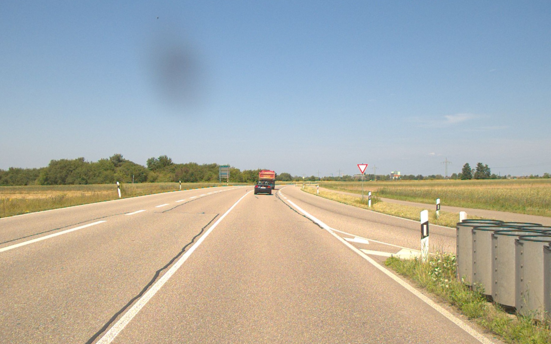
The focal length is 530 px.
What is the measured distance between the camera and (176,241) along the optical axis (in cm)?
1253

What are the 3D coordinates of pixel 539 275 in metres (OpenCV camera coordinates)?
(2.79, 1.05, 5.56)

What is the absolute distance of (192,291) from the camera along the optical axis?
23.3ft

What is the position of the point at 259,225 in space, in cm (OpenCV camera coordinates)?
(-51, 167, 1716)

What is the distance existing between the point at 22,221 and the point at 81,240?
641cm

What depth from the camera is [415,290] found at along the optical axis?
7544 mm

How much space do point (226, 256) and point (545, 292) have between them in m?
6.08

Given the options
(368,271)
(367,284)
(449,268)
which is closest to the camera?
(367,284)

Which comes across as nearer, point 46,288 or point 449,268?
point 46,288

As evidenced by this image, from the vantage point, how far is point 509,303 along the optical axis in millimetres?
6189

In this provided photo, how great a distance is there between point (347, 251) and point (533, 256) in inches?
236

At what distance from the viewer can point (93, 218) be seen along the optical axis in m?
19.2

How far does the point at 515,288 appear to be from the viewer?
20.1ft

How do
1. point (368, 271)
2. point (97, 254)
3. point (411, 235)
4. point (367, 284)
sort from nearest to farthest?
point (367, 284)
point (368, 271)
point (97, 254)
point (411, 235)

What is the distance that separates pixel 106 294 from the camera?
271 inches

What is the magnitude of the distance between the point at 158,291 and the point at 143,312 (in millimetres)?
1000

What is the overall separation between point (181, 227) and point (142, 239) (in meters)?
3.12

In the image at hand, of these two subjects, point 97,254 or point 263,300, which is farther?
point 97,254

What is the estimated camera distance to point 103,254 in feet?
34.1

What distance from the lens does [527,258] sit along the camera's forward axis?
5702 mm

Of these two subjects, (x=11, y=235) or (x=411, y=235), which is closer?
(x=11, y=235)

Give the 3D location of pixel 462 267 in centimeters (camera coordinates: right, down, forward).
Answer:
(265, 129, 746)

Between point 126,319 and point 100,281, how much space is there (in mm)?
2331
